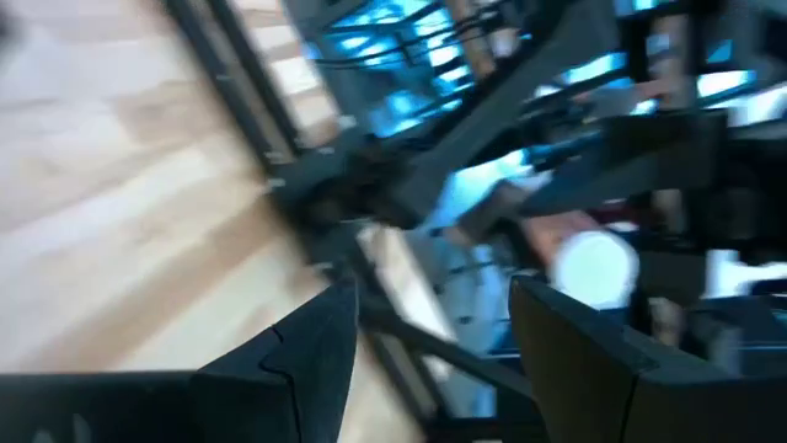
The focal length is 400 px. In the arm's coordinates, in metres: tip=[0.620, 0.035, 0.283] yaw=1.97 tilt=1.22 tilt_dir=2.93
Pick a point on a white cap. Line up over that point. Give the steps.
White cap: at (594, 271)
Where the gripper would land: (34, 382)
Error right in the image ≈ 0.049 m
Error up in the image ≈ 0.016 m
Image right, in the arm's axes = (cos(yaw), sin(yaw)) = (cos(1.97), sin(1.97)) = (-0.389, 0.921)
Image up, in the arm's axes = (-sin(yaw), cos(yaw)) = (-0.921, -0.389)
Move = error right · image right + error up · image up = 0.049 · (-0.389, 0.921) + 0.016 · (-0.921, -0.389) = (-0.034, 0.039) m
Target = tip + move = (0.620, 0.035) + (-0.034, 0.039) = (0.586, 0.074) m
Distance to move = √((-0.034)² + 0.039²) = 0.052 m
Lined up to begin with (within 0.02 m)? 0.052 ≥ 0.02, so no
